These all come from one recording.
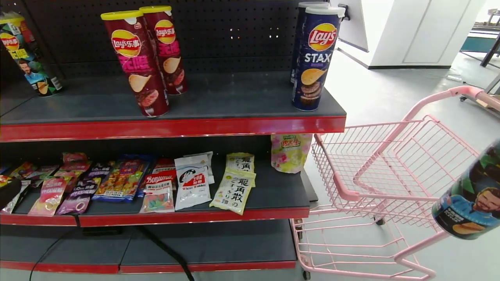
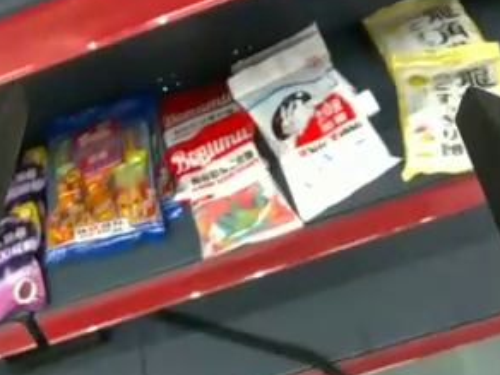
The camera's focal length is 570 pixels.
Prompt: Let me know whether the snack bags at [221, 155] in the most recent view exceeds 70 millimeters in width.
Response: Yes.

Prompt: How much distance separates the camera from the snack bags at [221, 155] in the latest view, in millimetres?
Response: About 732 millimeters.

